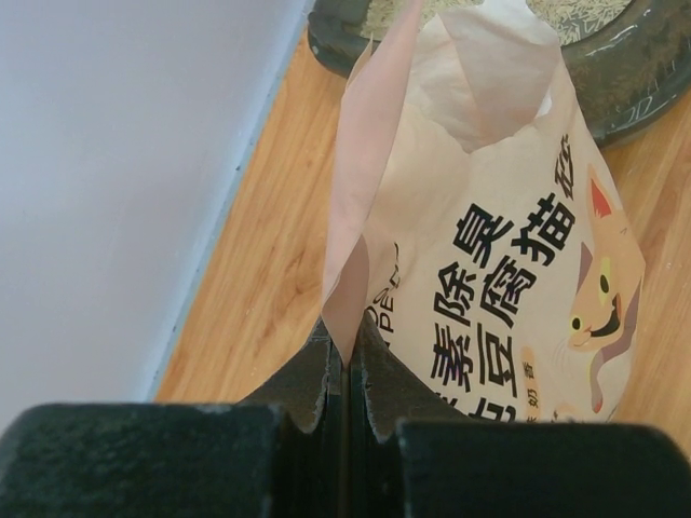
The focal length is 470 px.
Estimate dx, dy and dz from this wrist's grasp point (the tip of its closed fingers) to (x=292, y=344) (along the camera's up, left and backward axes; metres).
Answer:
(-0.071, 0.056, -0.338)

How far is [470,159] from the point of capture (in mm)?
181

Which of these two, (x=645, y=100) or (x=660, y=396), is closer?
(x=645, y=100)

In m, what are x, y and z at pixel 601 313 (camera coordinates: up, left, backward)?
(-0.030, -0.140, -0.251)

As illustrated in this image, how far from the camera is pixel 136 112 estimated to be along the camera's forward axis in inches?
19.79

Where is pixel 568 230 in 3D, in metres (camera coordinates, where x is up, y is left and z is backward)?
(0.013, -0.105, -0.218)

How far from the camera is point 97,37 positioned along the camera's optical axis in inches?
17.88

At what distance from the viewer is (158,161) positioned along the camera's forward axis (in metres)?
0.538

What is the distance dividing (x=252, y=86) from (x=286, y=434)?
0.621m

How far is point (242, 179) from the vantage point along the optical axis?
58.4 cm

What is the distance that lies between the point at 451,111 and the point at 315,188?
1.110ft

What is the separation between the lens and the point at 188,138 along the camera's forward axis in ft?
1.828

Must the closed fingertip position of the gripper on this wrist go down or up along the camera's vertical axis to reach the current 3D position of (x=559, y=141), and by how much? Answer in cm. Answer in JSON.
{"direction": "up", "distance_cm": 7.2}

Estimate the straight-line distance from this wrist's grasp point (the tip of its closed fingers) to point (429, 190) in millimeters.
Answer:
54

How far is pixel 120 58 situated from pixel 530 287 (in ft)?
1.520

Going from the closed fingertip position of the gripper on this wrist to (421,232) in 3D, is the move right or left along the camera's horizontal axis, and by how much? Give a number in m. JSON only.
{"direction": "right", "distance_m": 0.027}

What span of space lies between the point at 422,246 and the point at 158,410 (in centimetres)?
13.8

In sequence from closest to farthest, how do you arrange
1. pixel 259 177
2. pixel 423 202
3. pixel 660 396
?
pixel 423 202, pixel 660 396, pixel 259 177

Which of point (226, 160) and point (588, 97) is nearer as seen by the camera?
point (588, 97)

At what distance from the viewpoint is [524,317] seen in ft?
0.685

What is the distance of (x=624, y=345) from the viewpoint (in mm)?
274

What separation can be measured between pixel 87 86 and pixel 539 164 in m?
0.446

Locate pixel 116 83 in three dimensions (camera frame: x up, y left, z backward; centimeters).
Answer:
(18.0, 23.5, -47.9)

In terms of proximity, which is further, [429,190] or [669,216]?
[669,216]

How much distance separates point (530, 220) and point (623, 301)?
112 millimetres

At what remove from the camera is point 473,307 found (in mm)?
186

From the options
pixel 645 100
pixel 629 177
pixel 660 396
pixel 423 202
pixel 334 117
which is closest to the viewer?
pixel 423 202
